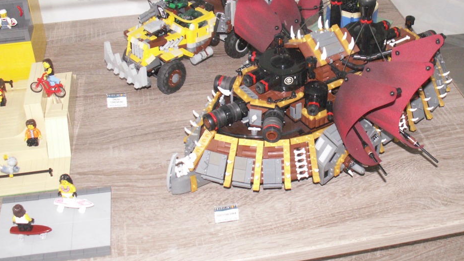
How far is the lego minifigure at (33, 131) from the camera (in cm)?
91.7
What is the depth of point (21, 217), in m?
0.764
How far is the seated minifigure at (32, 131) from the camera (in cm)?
91.7
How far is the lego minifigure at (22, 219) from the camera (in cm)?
77.1
